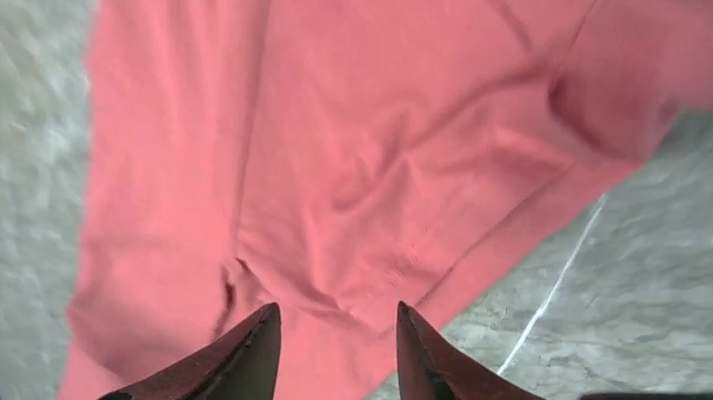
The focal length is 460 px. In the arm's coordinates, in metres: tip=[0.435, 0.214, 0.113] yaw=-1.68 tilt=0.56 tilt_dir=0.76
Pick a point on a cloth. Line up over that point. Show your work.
Cloth: at (332, 147)
Where the gripper would land: (432, 202)
Offset right in the picture ≈ -0.054 m
Offset up in the picture ≈ 0.021 m
Picture right, in the arm's axes = (cos(yaw), sin(yaw)) = (cos(-1.68), sin(-1.68)) = (-0.109, -0.994)
Picture up, in the arm's axes = (-sin(yaw), cos(yaw)) = (0.994, -0.109)
Move = offset right × picture right + offset up × picture up = -0.054 × (-0.109, -0.994) + 0.021 × (0.994, -0.109) = (0.027, 0.051) m
New position = tip + move = (0.435, 0.214) + (0.027, 0.051) = (0.462, 0.265) m
Length of the move = √(0.027² + 0.051²) = 0.058 m
Lined up to begin with (within 0.02 m)? 0.058 ≥ 0.02, so no
